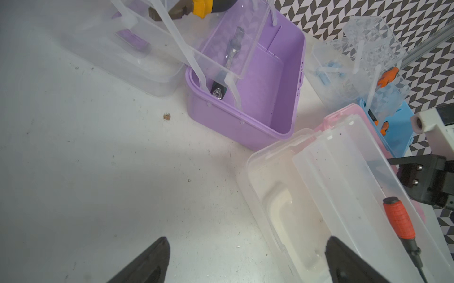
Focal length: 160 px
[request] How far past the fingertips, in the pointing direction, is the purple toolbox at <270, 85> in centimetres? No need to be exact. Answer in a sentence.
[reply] The purple toolbox at <270, 85> lies ahead of the gripper tips, along the gripper axis, by 32 centimeters.
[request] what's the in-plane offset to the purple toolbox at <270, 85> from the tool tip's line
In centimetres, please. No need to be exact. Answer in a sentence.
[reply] Lining up the fingers on the purple toolbox at <270, 85> means moving them 8 centimeters to the right and 4 centimeters up.
